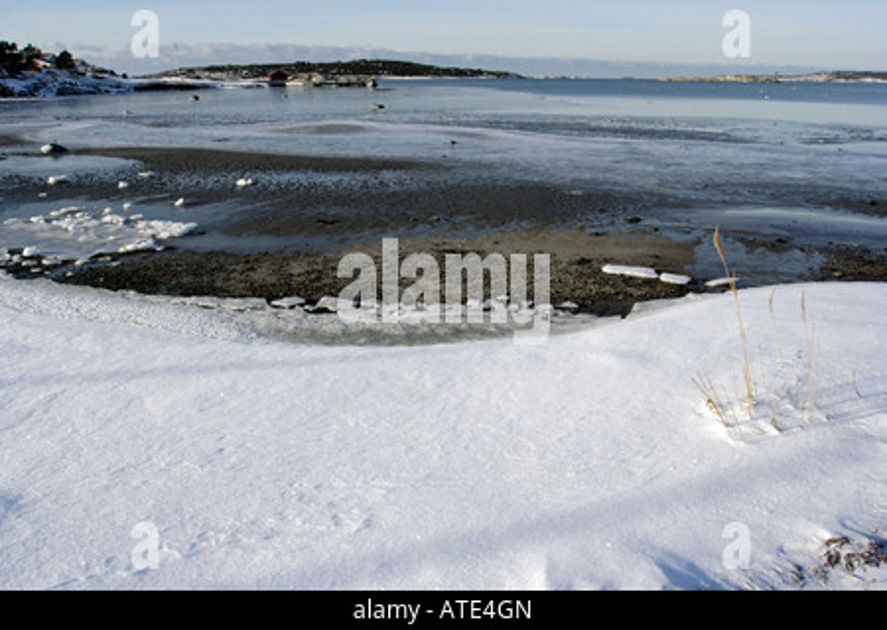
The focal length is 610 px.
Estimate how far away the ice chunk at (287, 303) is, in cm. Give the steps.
Edge pixels: (269, 303), (305, 302)
True size ~ 40.0 cm
Apparent size = sqrt((305 - 269)**2 + (303 - 302)**2) = 36 px
Distance from the camera = focal length * true size / apparent size = 610 * 40.0 / 36 = 677.8 cm
